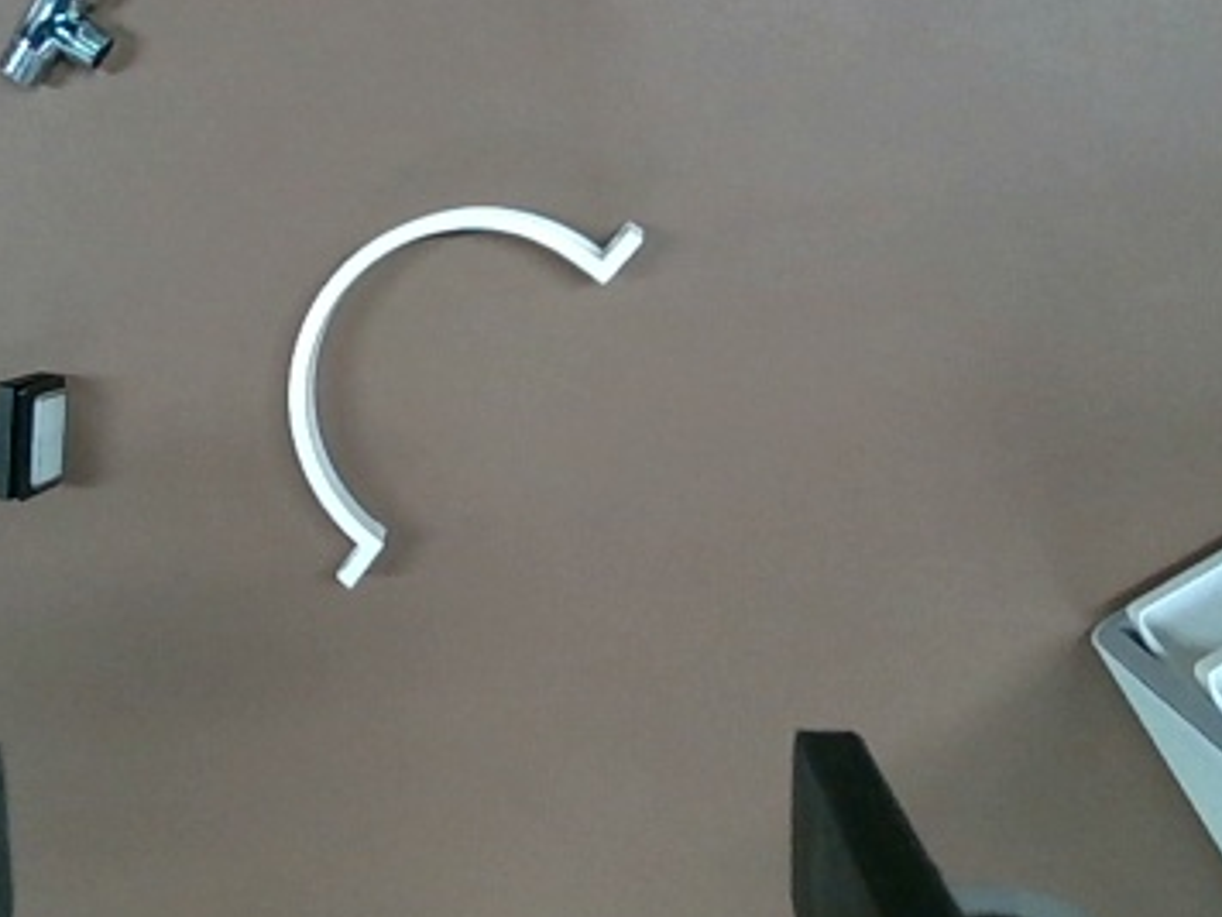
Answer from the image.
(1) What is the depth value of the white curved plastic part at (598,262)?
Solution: About 55.5 cm.
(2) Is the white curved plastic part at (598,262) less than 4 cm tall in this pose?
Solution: Yes.
